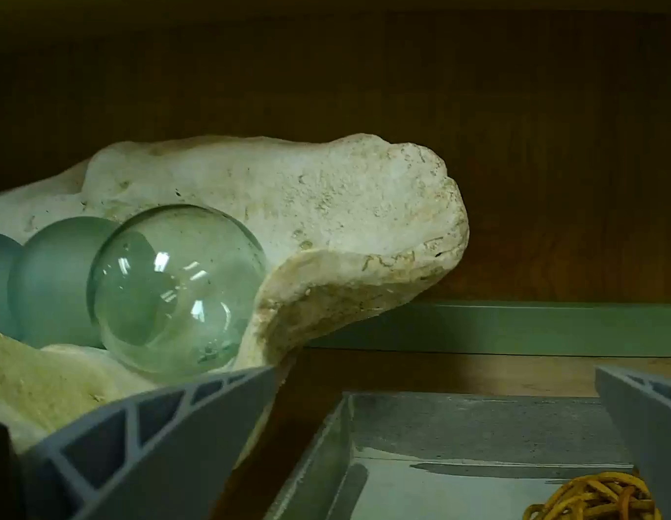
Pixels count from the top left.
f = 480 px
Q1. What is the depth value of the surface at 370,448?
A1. approx. 31.0 cm

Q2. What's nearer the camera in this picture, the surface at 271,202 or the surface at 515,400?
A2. the surface at 515,400

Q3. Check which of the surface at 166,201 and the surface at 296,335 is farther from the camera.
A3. the surface at 166,201

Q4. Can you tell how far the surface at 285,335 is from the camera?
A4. approx. 22.3 cm

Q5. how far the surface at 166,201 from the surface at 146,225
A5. approx. 13.6 cm

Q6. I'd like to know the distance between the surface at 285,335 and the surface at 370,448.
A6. approx. 13.1 cm

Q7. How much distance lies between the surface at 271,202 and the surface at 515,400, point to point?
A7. approx. 20.4 cm

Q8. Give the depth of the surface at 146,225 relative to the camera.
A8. approx. 26.5 cm

